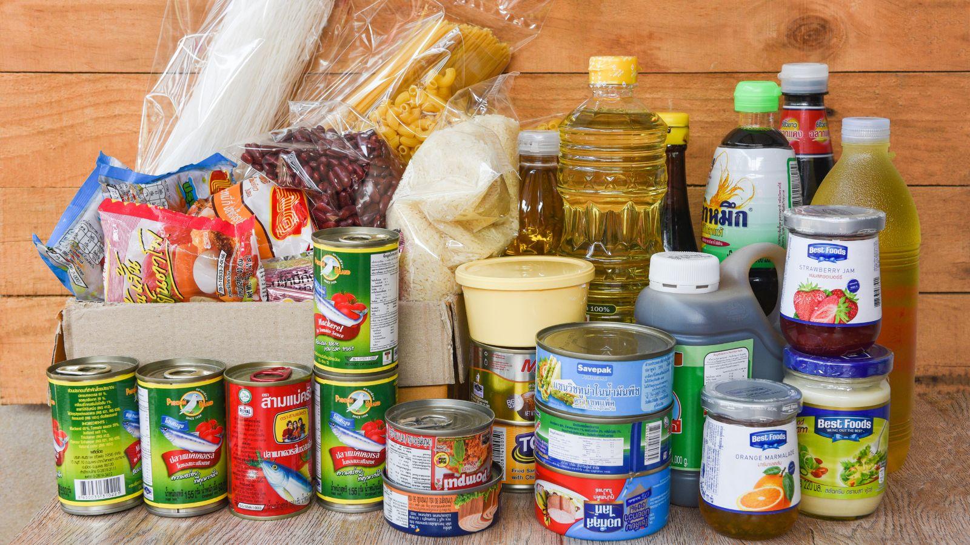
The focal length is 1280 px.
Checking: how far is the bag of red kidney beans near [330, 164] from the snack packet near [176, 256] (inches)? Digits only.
5.1
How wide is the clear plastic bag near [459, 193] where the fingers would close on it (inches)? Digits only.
3.3
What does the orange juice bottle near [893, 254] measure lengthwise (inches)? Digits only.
9.3
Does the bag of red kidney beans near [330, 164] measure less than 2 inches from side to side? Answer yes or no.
no
